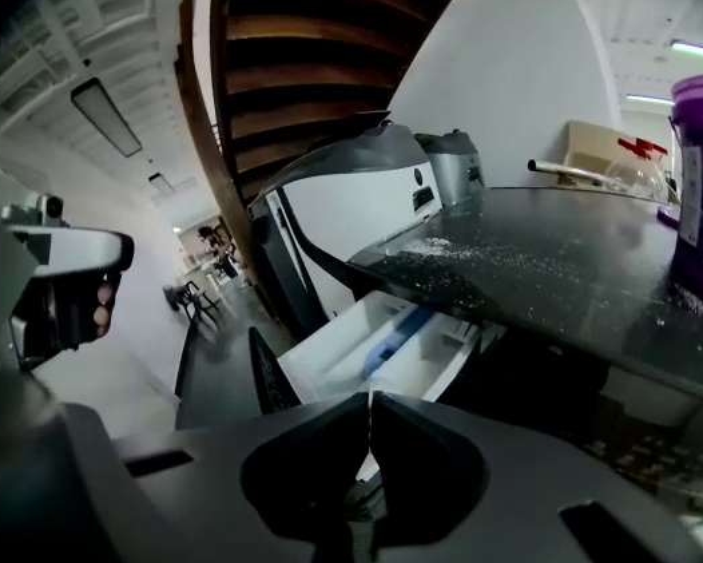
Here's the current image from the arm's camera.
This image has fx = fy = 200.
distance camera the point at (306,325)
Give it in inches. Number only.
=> 37.1
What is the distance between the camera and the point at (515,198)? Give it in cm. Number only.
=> 33.1
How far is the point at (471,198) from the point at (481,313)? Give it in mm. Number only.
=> 416
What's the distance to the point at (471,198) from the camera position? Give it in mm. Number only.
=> 414
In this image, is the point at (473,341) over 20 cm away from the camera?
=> No
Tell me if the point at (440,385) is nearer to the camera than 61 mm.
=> No
